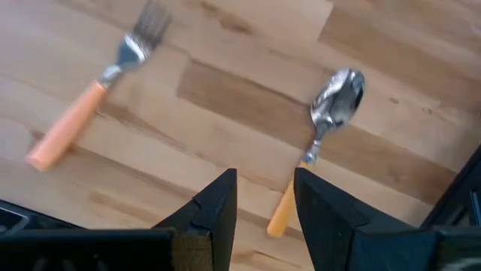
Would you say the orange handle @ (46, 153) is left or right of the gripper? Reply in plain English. In this image, the orange handle @ (46, 153) sits on the gripper's left.
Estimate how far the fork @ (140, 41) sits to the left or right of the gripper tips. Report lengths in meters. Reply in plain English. The sideways correction needed to align the end effector with the fork @ (140, 41) is 0.107 meters to the left.
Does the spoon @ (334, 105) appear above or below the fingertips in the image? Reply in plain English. In the image, the spoon @ (334, 105) is above the fingertips.
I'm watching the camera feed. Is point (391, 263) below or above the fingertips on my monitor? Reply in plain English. In the picture, point (391, 263) is below the fingertips.
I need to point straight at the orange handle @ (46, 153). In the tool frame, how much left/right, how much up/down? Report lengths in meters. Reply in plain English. Aligning the claw with the orange handle @ (46, 153) in the tool frame takes 0.209 meters to the left and 0.045 meters down.
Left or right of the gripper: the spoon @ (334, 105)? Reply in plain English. To reach the spoon @ (334, 105), the hand has to go right.
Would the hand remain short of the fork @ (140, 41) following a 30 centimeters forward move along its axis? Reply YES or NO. NO
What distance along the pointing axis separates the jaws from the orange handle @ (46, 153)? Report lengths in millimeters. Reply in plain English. Counting only the direction the gripper points, the orange handle @ (46, 153) is ahead of the jaw tips by 123 millimeters.
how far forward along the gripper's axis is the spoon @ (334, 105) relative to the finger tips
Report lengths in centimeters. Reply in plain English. The remaining forward travel before the fingers are even with the spoon @ (334, 105) is 14.0 centimeters.
